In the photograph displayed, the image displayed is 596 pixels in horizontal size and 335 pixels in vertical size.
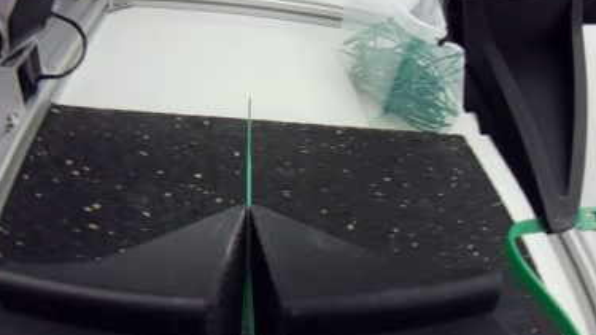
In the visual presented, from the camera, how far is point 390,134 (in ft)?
1.590

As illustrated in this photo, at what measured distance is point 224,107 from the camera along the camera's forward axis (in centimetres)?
45.9

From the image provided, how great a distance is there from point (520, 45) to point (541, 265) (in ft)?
1.357

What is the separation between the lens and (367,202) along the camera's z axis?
0.388m

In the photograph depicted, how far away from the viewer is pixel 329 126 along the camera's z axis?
46.2cm

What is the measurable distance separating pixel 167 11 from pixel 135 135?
377 mm

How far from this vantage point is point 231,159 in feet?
1.253

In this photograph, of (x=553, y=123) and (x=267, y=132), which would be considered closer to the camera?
(x=553, y=123)

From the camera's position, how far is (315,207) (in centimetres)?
36.5

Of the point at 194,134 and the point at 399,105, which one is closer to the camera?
the point at 194,134

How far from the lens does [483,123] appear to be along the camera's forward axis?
0.439 feet

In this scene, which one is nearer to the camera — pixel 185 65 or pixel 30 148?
pixel 30 148

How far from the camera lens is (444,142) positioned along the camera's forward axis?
1.653ft

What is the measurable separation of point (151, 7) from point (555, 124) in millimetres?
715

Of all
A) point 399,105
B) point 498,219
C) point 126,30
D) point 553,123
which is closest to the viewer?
point 553,123

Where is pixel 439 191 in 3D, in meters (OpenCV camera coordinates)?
(0.177, 0.033, 0.427)

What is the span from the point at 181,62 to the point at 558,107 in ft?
1.674

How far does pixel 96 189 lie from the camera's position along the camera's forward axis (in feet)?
1.005

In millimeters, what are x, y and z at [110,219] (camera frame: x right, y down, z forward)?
(-165, 51, 291)

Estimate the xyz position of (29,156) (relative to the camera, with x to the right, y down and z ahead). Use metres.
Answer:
(-0.279, -0.003, 0.304)

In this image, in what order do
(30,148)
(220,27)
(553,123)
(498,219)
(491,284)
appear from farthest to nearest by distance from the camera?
(220,27)
(498,219)
(30,148)
(553,123)
(491,284)

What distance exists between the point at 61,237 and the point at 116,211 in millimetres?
58

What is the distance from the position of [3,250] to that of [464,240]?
0.465m
